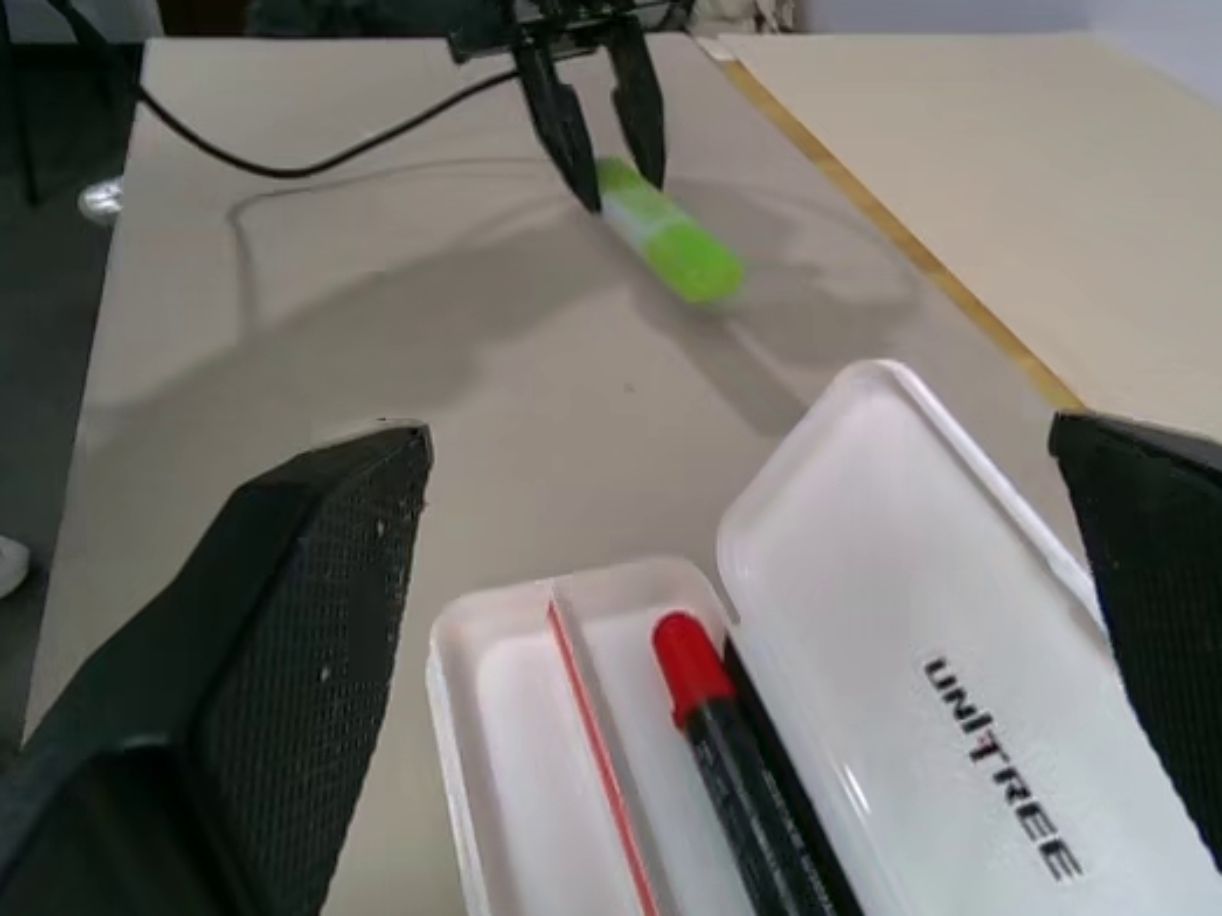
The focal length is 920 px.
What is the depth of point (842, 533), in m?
0.250
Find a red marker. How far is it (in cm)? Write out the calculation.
Pixel: (781, 875)
Edge pixels: (710, 797), (770, 771)
Apparent span = sqrt((770 - 710)^2 + (797 - 771)^2) = 65 px
Physical span: about 1.7 cm
Distance = focal length * physical span / apparent span = 920 * 1.7 / 65 = 24.1 cm
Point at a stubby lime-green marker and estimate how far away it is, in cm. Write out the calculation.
Pixel: (681, 253)
Edge pixels: (641, 256), (681, 211)
Apparent span = sqrt((681 - 641)^2 + (256 - 211)^2) = 60 px
Physical span: about 2.6 cm
Distance = focal length * physical span / apparent span = 920 * 2.6 / 60 = 39.9 cm
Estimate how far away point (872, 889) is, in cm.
22.5
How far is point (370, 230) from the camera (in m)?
0.444
